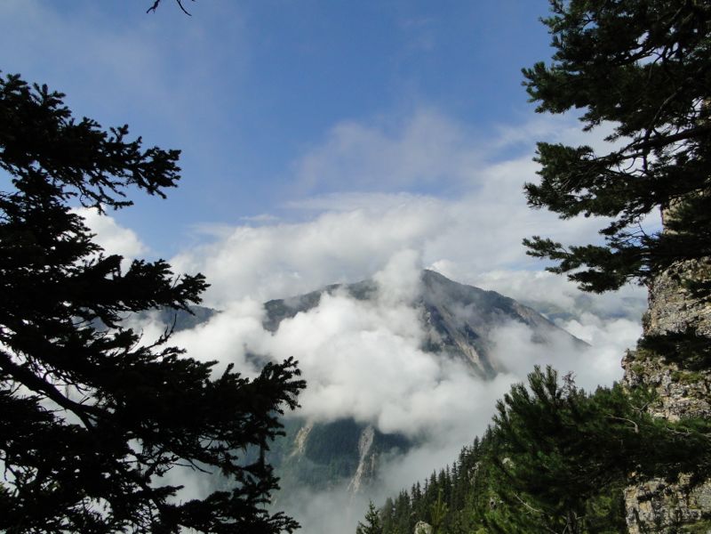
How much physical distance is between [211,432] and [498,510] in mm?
20160

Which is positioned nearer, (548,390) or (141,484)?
(141,484)

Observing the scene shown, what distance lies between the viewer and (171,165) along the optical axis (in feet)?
19.8

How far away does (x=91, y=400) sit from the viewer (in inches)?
194

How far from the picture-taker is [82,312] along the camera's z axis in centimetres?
548

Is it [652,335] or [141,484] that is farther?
[652,335]

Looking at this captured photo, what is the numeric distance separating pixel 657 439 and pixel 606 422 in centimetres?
126

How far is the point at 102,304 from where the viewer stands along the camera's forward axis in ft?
19.4

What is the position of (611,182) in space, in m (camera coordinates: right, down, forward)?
(5.47, -1.80, 8.03)

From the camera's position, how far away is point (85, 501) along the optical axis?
15.2 ft

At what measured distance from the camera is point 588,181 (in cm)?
809

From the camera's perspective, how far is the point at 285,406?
668cm

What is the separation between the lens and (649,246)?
7.76 m

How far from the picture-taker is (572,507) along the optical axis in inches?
336

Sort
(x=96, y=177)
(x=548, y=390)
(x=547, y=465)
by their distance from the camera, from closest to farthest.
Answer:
(x=96, y=177), (x=547, y=465), (x=548, y=390)

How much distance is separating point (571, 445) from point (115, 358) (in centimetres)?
877

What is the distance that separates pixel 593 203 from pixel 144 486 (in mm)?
9315

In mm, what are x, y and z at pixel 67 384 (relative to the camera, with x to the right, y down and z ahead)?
(-3668, 1491, 4789)

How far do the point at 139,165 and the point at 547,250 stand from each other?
28.0ft

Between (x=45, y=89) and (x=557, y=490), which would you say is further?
(x=557, y=490)

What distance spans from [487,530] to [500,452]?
5859 mm

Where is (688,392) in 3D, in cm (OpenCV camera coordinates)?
(1392, 522, 1570)

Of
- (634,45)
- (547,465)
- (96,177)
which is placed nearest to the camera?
(96,177)
